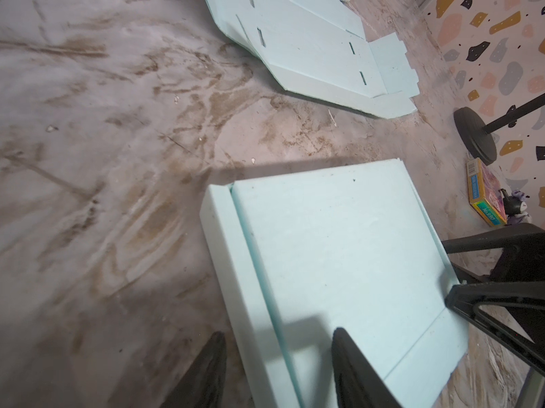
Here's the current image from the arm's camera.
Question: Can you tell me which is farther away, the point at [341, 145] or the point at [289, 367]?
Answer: The point at [341, 145].

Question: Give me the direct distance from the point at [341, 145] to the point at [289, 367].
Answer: 185mm.

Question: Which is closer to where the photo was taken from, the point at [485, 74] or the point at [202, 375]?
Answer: The point at [202, 375].

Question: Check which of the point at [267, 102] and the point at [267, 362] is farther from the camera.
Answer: The point at [267, 102].

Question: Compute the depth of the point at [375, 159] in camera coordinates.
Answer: 242mm.

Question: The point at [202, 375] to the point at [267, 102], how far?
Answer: 175mm.

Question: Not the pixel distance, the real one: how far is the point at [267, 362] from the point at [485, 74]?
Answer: 762mm.

